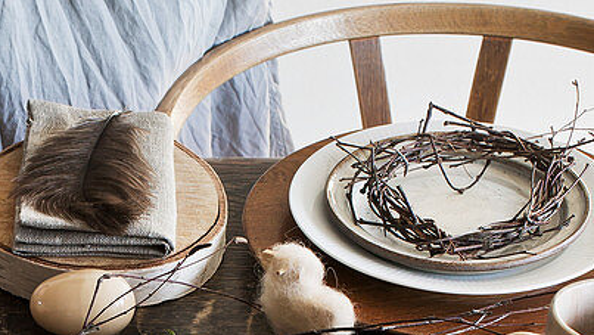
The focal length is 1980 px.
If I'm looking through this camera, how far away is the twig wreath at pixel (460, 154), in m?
1.49 meters
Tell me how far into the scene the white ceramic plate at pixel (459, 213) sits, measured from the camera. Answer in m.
1.42 meters
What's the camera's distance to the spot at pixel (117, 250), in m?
1.39 meters
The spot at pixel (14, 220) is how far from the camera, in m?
1.41 meters
